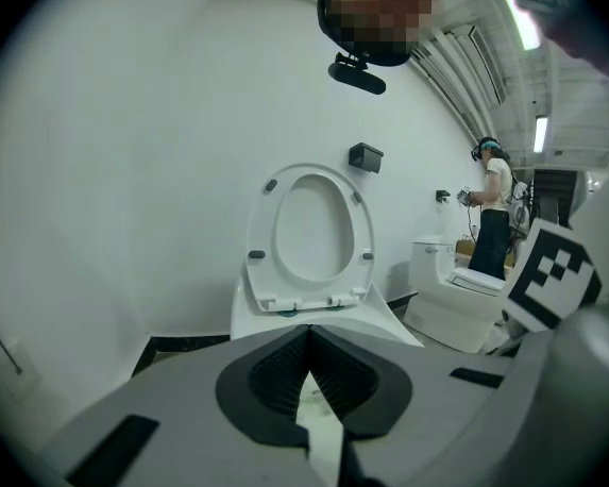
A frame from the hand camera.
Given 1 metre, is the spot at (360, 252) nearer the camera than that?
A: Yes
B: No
A
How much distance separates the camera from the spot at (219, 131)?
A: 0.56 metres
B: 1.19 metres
A
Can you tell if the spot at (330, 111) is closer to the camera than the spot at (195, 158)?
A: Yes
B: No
B
